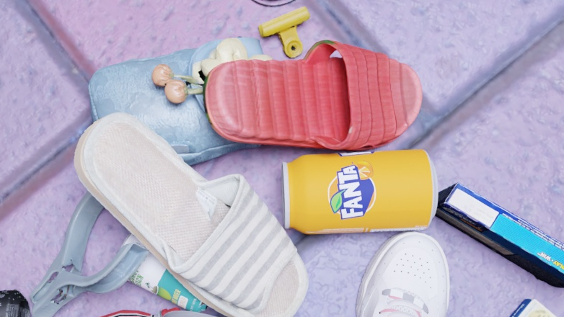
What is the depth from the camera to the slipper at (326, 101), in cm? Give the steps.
Edge pixels: (204, 89), (421, 104)
Real span parallel to the image plane ≈ 20.5 cm
Apparent span = √((421 − 204)² + (104 − 89)²) = 218 px
Focal length ≈ 660 px
Distance from the camera = focal length × real span ÷ apparent span = 660 × 20.5 ÷ 218 = 62.1 cm
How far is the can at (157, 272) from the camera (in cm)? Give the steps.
Edge pixels: (127, 237), (204, 311)
Real span parallel to the image plane ≈ 10.8 cm
Apparent span = √((204 − 127)² + (311 − 237)²) = 107 px
Distance from the camera = focal length × real span ÷ apparent span = 660 × 10.8 ÷ 107 = 66.6 cm
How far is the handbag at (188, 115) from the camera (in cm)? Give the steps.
Edge pixels: (87, 86), (215, 48)
Real span parallel to the image plane ≈ 13.2 cm
Apparent span = √((215 − 87)² + (86 − 48)²) = 134 px
Distance from the camera = focal length × real span ÷ apparent span = 660 × 13.2 ÷ 134 = 65.0 cm
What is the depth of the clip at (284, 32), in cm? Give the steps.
Edge pixels: (260, 35), (310, 14)
Real span parallel to the image plane ≈ 5.7 cm
Apparent span = √((310 − 260)² + (35 − 14)²) = 54 px
Distance from the camera = focal length × real span ÷ apparent span = 660 × 5.7 ÷ 54 = 69.7 cm
